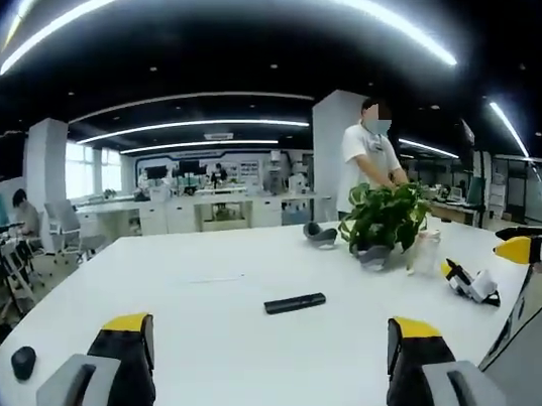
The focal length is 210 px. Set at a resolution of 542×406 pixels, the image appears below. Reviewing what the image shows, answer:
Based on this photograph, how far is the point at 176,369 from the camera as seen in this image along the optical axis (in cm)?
25.0

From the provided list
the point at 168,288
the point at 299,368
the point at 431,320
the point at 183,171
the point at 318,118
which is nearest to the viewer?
the point at 299,368

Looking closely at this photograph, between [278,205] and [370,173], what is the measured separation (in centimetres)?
167.3

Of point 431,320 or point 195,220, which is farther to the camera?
point 195,220

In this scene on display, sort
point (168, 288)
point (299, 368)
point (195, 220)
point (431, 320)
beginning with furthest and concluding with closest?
point (195, 220)
point (168, 288)
point (431, 320)
point (299, 368)

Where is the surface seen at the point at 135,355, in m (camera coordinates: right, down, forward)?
(-0.058, 0.064, 0.059)

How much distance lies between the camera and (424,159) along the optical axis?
464.7cm

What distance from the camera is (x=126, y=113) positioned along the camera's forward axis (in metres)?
3.217

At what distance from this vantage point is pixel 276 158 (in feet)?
18.647

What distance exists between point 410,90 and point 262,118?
3134mm

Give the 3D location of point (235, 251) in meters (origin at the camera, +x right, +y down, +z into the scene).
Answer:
(-0.148, 0.202, 0.868)

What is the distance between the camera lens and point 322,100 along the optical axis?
10.427 ft

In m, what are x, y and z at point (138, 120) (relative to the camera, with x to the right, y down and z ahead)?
(-2.843, -1.812, 3.708)

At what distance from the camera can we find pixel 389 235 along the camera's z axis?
2.084 feet

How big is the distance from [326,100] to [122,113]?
147.30 inches

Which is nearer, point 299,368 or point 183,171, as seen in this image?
point 299,368

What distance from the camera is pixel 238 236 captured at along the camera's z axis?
3.588ft

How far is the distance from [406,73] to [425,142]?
2.939 meters

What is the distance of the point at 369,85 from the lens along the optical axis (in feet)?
8.687

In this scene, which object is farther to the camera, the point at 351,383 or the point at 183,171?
the point at 183,171

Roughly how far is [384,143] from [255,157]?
4.632 meters

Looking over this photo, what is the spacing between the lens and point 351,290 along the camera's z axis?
1.678ft

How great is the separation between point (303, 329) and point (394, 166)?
146.0 centimetres
